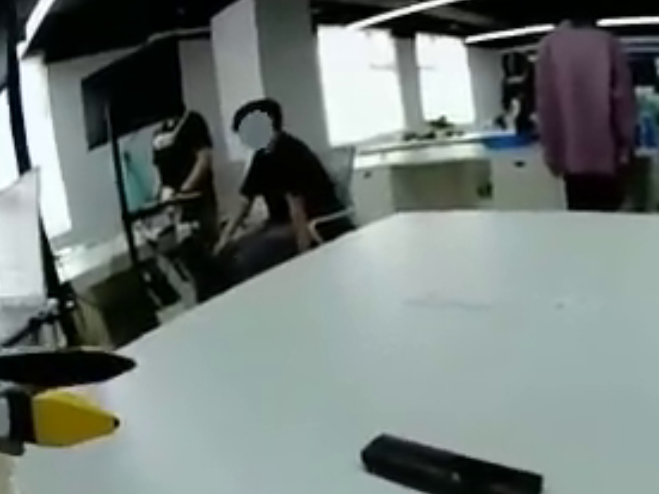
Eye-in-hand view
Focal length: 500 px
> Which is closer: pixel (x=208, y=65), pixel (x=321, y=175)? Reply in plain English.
Pixel (x=321, y=175).
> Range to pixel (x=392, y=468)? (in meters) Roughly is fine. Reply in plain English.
0.4 metres.
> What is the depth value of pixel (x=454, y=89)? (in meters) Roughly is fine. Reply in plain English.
Somewhere near 5.3 metres.
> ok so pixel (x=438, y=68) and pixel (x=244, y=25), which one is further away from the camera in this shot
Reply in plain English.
That would be pixel (x=438, y=68).
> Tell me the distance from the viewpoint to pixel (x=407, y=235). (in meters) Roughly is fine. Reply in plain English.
Roughly 1.2 metres.
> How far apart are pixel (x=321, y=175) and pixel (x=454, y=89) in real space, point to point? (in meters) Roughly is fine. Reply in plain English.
About 3.4 metres apart.
